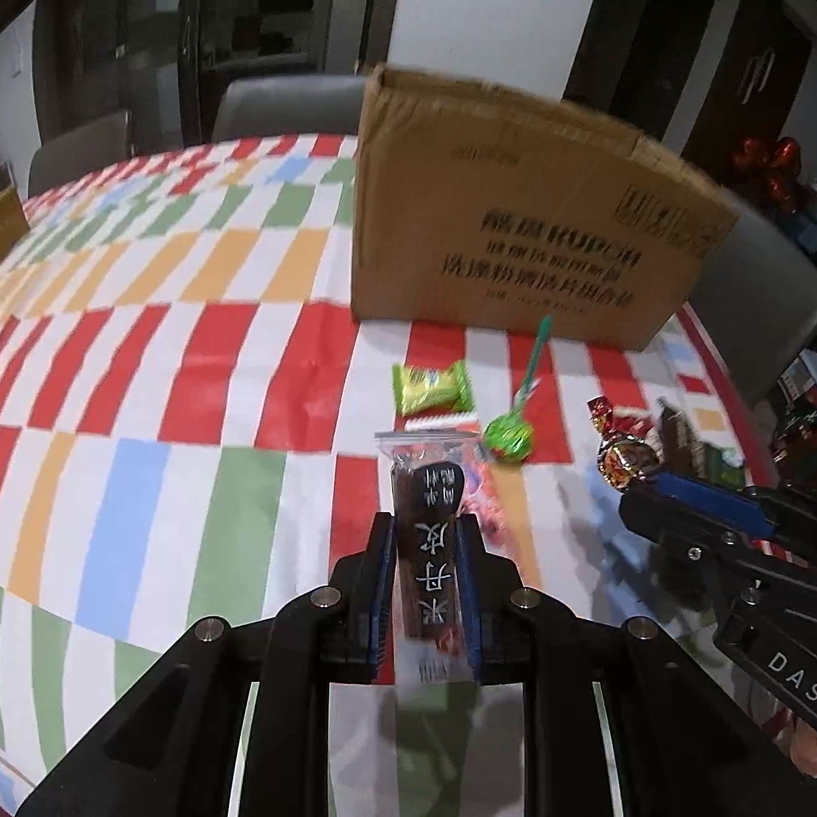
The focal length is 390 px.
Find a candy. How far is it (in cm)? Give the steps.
Location: (420, 389)
Edges: (393, 390), (470, 384)
Size in pixels = √((470 − 393)² + (390 − 384)²) = 77 px
True size ≈ 4.3 cm
Depth = focal length × true size / size in pixels = 390 × 4.3 / 77 = 21.8 cm
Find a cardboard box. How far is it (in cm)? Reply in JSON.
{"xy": [504, 208], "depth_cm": 17.3}
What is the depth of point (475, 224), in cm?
18.2
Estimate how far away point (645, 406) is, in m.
0.25
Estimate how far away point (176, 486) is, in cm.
16.7
